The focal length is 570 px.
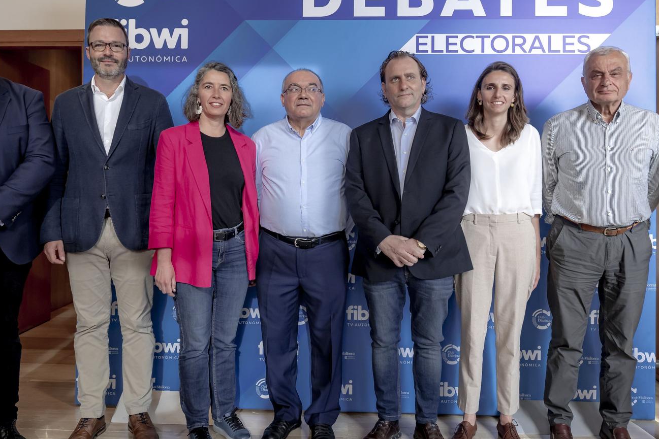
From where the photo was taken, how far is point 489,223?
9.13 feet

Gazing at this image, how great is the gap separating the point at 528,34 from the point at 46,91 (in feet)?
13.8

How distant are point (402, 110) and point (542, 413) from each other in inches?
73.3

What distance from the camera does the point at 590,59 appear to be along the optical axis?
9.11 feet

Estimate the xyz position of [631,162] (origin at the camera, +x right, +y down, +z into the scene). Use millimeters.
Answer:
(1446, -275, 2734)

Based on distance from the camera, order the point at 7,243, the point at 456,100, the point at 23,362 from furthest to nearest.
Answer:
1. the point at 23,362
2. the point at 456,100
3. the point at 7,243

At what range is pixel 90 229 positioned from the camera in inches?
108

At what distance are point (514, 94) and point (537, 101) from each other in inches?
21.2

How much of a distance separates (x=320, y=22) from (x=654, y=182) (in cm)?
195

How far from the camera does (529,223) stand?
2.80 metres

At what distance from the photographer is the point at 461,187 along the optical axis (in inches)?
105

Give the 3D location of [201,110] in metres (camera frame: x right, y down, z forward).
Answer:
(-0.63, -0.54, 2.77)

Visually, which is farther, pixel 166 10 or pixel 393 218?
pixel 166 10

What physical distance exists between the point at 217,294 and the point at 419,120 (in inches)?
51.4

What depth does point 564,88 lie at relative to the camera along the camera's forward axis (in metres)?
3.20

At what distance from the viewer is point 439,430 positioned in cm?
291

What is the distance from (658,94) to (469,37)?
4.93 feet

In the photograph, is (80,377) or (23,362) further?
(23,362)

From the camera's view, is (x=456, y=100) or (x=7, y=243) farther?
(x=456, y=100)

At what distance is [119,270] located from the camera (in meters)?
2.84

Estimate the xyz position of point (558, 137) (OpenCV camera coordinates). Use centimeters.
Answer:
(115, -42, 287)

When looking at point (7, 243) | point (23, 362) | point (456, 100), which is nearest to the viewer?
point (7, 243)

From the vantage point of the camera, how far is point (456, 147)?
8.86ft
